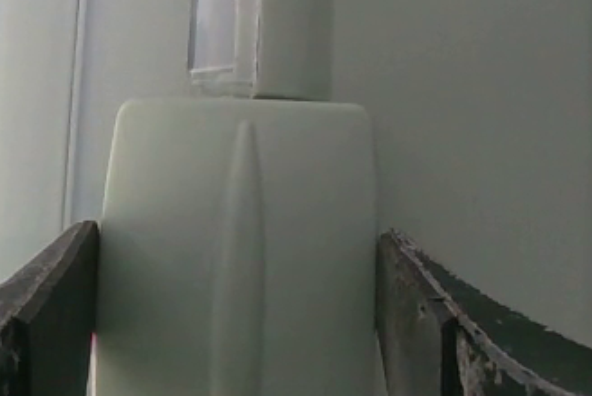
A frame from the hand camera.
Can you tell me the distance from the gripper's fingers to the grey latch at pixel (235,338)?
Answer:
1.9 centimetres
